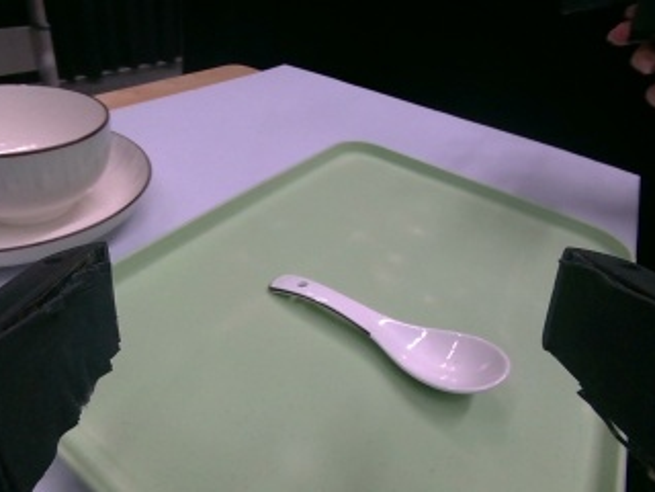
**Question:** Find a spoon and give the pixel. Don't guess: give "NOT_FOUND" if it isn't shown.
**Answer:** (x=408, y=339)

